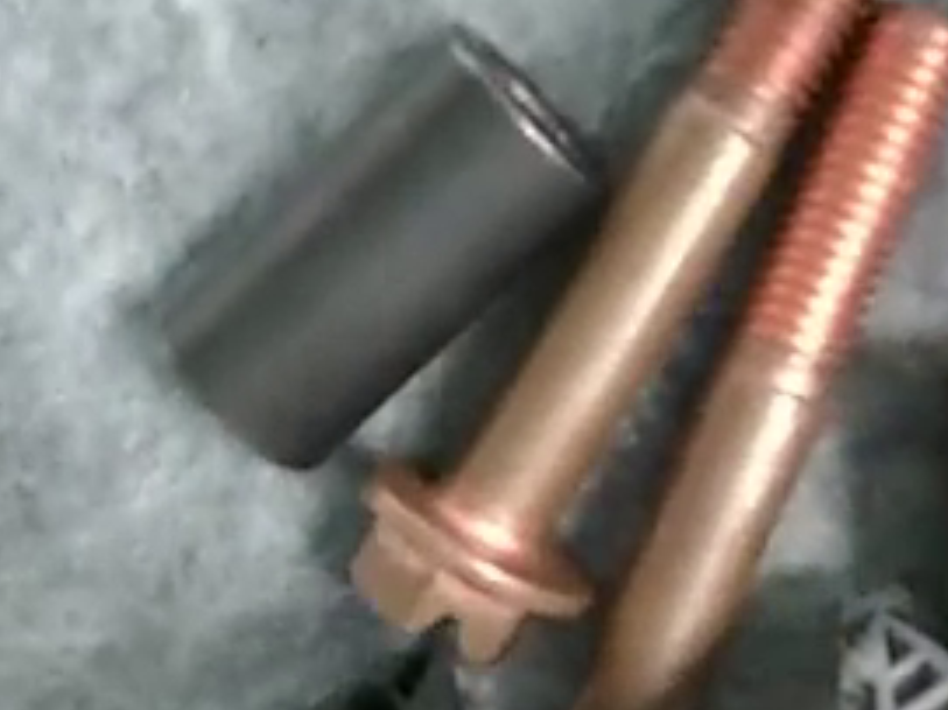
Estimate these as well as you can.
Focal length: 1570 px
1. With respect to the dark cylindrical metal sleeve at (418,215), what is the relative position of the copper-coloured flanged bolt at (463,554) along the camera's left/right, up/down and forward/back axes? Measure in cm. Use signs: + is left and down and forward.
(-0.3, 2.5, 0.1)
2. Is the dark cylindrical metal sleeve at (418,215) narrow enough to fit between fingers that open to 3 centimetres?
yes
